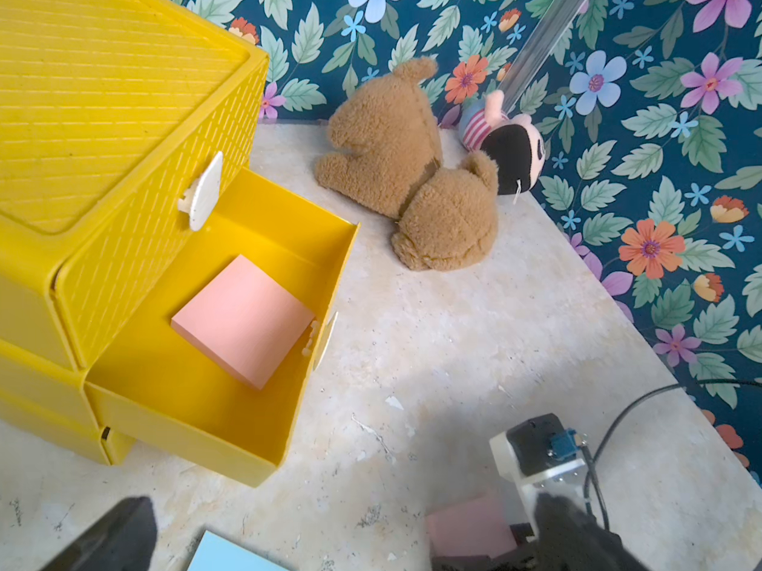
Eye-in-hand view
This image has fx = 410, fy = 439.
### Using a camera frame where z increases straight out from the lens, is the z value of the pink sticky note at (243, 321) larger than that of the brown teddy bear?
no

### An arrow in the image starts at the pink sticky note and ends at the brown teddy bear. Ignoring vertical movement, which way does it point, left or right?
right

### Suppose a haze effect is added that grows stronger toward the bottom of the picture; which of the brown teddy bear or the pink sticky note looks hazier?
the pink sticky note

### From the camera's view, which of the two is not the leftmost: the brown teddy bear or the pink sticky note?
the brown teddy bear

